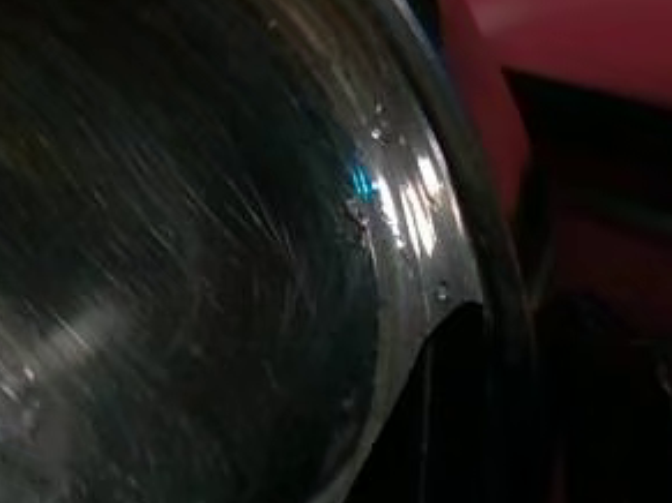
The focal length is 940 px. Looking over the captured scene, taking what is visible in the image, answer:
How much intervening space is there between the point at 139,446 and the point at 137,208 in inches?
1.32

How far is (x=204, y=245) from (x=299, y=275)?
0.56 inches

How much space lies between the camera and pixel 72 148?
137 mm

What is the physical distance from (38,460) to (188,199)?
0.045 m

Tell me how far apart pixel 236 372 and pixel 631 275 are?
77mm

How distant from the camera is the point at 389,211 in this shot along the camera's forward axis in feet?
0.394

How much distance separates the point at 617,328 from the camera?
0.087m

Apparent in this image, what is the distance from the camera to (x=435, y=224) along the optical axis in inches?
4.52

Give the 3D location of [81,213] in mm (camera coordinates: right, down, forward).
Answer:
(-35, -5, 137)

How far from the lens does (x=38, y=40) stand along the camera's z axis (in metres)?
0.139

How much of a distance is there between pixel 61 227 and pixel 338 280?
41 mm

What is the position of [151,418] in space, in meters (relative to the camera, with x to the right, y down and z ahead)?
(-0.026, 0.023, 0.137)

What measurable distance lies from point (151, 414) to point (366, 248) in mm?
40

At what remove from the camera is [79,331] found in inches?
5.49

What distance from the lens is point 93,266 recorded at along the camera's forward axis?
0.450 feet

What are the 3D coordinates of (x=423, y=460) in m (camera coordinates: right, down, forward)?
(0.007, 0.017, 0.079)

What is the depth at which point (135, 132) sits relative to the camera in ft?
0.441

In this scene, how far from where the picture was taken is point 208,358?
134 millimetres
